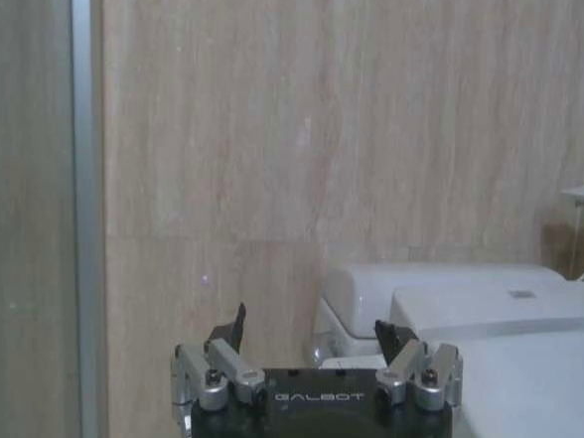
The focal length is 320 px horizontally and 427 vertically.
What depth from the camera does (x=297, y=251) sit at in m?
0.533

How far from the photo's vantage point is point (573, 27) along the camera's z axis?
0.690 m

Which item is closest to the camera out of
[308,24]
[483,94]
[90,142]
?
[90,142]

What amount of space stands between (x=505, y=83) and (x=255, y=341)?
629 mm

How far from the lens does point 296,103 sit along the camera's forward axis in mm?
529

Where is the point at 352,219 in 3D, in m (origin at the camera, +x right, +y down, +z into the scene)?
(0.105, 0.000, 0.566)

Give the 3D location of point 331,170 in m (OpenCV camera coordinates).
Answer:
(0.066, -0.063, 0.552)

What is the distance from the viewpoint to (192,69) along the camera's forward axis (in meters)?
0.477

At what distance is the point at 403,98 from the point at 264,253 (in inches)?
13.20

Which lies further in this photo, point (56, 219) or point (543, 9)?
point (543, 9)

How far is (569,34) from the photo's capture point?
2.258 ft

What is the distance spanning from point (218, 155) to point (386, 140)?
30.2cm

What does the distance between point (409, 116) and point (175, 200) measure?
1.404ft

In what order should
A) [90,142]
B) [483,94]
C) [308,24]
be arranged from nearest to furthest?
[90,142], [308,24], [483,94]

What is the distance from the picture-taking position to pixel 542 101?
0.679 metres

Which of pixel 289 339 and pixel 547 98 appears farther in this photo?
pixel 547 98

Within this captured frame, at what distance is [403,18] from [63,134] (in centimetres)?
56.5

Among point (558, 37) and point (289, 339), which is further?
point (558, 37)

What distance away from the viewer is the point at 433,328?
0.340 metres

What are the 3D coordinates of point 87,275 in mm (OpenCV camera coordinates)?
(-276, 57, 435)

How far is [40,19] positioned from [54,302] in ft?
0.959

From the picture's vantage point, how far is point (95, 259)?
437 mm

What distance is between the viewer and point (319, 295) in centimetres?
55.2
